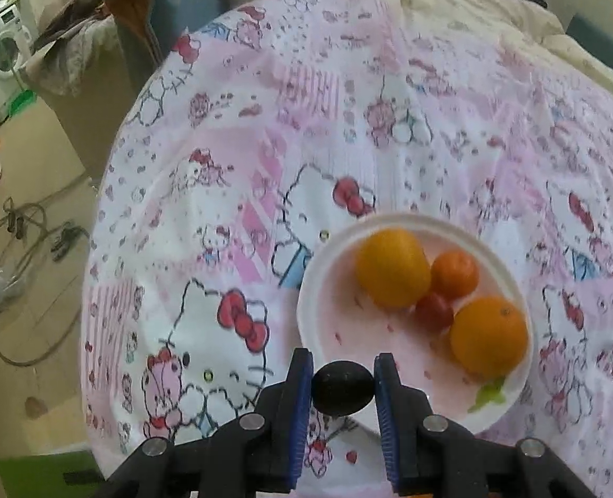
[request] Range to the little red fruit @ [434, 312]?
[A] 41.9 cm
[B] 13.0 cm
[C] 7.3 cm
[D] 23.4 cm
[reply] [D] 23.4 cm
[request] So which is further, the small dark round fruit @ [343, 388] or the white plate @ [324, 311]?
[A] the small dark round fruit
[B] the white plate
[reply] [B] the white plate
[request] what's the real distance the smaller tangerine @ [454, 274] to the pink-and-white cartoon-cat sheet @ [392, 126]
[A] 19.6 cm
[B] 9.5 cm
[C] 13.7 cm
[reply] [A] 19.6 cm
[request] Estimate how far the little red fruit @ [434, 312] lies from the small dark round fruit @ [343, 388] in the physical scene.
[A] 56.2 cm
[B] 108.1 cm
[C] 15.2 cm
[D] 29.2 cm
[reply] [C] 15.2 cm
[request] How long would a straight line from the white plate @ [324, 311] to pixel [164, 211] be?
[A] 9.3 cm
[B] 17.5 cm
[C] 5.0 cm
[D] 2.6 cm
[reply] [B] 17.5 cm
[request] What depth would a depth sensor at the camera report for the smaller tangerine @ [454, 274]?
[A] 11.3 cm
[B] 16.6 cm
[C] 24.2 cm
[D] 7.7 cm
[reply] [C] 24.2 cm
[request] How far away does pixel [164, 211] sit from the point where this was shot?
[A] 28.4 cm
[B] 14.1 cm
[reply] [A] 28.4 cm
